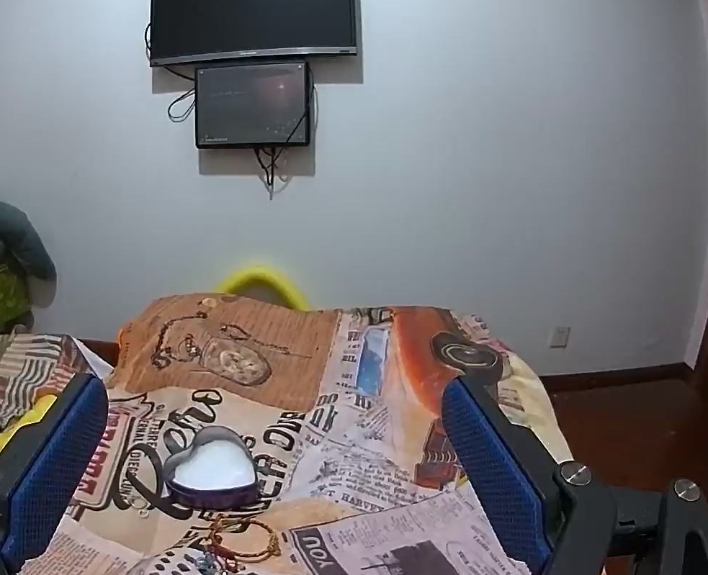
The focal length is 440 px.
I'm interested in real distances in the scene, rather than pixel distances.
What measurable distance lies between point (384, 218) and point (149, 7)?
1.206m

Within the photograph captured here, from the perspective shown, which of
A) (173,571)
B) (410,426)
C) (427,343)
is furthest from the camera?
(427,343)

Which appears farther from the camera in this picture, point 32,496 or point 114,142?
point 114,142

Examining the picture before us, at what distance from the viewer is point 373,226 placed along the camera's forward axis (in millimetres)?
1584

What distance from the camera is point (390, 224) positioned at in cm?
158.4

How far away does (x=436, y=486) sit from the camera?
1.611 ft

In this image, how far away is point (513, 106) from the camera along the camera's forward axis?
147.1 centimetres

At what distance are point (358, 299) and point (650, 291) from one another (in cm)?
134.8

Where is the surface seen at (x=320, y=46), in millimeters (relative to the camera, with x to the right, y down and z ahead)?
(-86, -801, 1330)

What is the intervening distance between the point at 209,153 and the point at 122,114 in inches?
15.47

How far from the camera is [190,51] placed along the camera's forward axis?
4.289 ft

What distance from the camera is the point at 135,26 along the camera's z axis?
132.5 centimetres

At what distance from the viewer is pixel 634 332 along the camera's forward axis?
5.768 feet

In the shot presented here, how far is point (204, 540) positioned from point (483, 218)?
4.827 feet

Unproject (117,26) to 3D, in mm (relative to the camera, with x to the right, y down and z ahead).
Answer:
(-870, -1014, 1318)

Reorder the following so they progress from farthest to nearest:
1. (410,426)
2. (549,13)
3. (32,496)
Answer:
(549,13) > (410,426) > (32,496)

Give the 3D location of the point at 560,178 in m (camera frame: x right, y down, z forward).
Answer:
(0.812, -0.396, 1.551)

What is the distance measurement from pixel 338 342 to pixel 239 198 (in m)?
0.839

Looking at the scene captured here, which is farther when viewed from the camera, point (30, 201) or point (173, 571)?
point (30, 201)

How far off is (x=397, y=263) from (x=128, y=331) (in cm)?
103.9

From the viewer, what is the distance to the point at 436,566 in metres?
0.363

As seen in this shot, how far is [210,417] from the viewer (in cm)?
57.0

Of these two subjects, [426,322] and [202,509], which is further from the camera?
[426,322]
